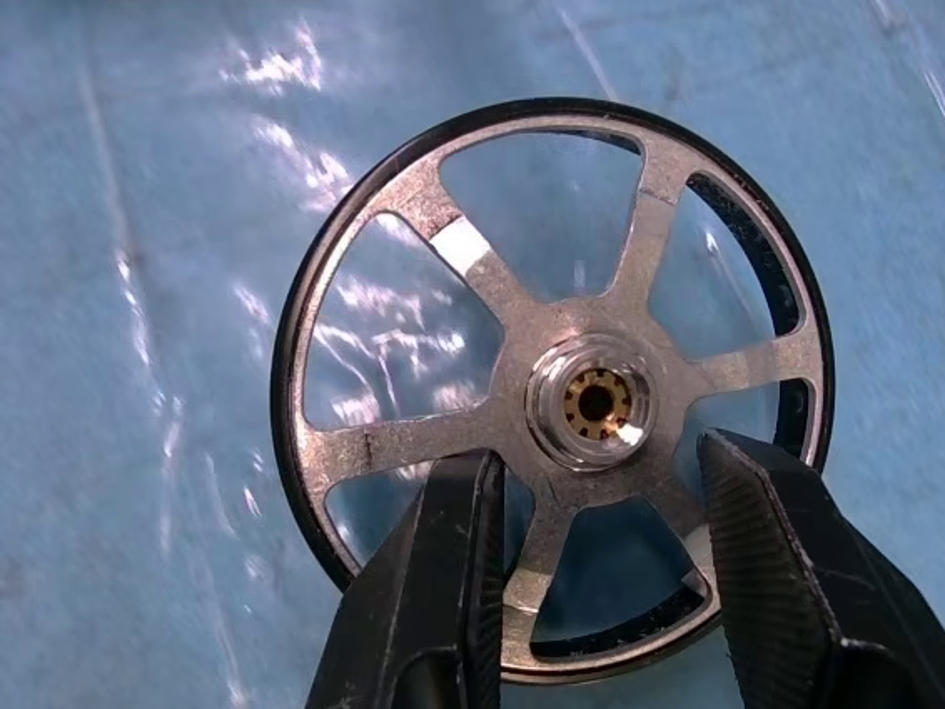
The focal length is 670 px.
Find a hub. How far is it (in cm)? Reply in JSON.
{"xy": [591, 397], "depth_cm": 9.5}
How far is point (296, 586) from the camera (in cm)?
11.3
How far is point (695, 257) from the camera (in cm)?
13.4
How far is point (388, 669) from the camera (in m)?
0.059
